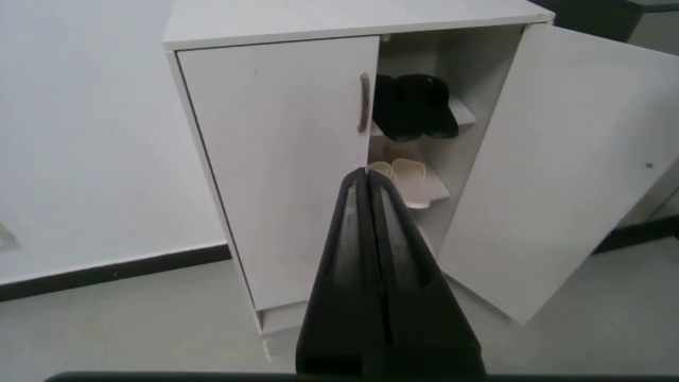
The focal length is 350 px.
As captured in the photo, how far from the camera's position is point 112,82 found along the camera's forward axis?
72.7cm

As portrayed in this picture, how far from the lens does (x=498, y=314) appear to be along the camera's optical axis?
1.110 metres

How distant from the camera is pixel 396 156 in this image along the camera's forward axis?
0.993 metres

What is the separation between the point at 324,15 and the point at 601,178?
53.7 cm

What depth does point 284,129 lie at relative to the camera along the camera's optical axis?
0.543 m

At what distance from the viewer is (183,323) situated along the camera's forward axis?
3.418ft

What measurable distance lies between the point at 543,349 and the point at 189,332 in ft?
3.495

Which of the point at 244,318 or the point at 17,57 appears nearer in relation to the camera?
the point at 17,57

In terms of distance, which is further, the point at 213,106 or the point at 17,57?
the point at 17,57

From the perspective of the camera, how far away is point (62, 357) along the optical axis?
3.170ft

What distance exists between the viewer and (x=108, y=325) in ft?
3.377

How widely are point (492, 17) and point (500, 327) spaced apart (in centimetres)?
93.2

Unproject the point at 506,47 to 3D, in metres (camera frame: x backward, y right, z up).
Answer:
(-0.617, 0.302, 0.264)

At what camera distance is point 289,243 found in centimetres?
74.4

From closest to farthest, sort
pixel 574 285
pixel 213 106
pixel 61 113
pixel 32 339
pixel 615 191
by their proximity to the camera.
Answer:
pixel 213 106, pixel 615 191, pixel 61 113, pixel 32 339, pixel 574 285

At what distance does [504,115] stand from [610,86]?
0.166m

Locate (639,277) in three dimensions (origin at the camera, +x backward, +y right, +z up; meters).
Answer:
(-1.230, 1.080, -0.296)

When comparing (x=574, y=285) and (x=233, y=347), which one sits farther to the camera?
(x=574, y=285)

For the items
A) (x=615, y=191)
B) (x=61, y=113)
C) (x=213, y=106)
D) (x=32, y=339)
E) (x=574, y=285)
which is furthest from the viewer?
(x=574, y=285)

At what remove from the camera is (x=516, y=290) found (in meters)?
0.851

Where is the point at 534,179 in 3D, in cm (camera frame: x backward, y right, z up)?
(-68.0, 38.7, 3.0)

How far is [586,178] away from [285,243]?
0.583 meters

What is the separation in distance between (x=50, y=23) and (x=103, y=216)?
0.509 meters
